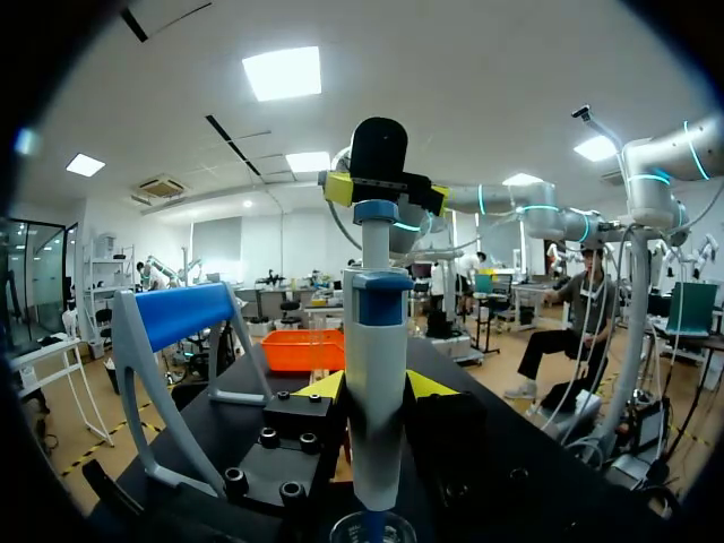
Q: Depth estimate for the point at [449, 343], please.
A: Depth: 231 cm.
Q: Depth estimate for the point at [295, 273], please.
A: Depth: 503 cm.
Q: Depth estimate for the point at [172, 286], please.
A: Depth: 204 cm.
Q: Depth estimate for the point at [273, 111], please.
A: Depth: 174 cm.
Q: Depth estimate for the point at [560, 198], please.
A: Depth: 418 cm.
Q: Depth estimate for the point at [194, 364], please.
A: Depth: 122 cm.
